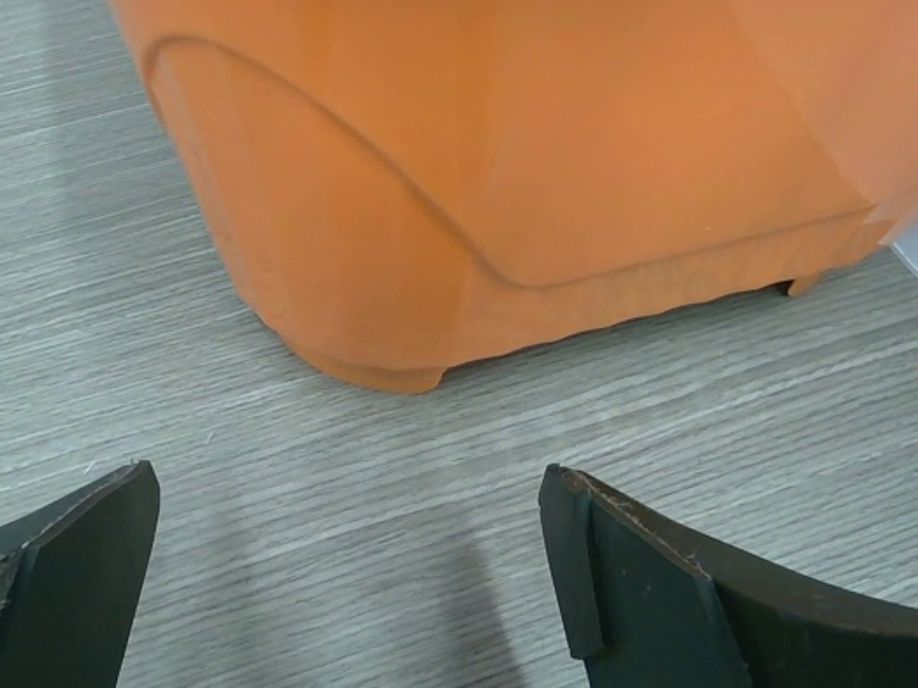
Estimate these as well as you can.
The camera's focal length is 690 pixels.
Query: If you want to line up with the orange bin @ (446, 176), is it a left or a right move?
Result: Right.
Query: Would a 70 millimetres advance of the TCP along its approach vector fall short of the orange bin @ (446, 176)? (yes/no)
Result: No.
